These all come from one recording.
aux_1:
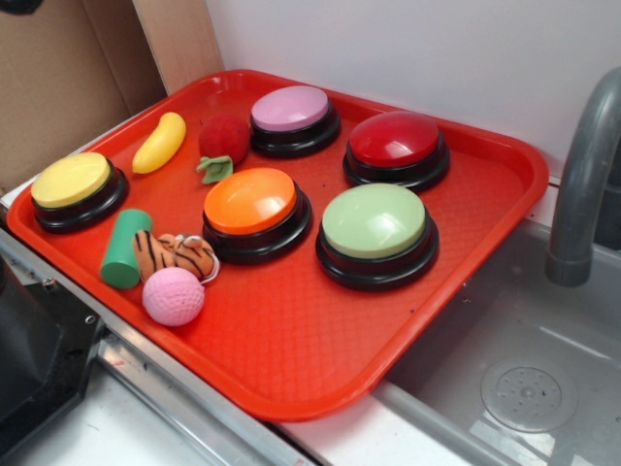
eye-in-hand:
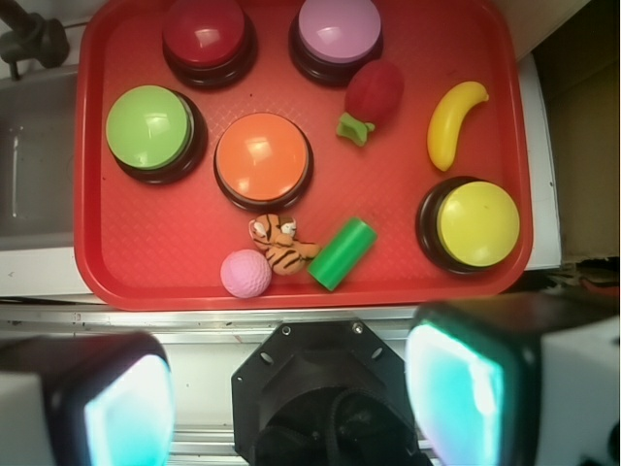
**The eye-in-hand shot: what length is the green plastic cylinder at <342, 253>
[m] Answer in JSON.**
{"estimate_m": 0.06}

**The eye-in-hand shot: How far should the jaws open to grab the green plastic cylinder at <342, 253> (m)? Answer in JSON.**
{"estimate_m": 0.03}

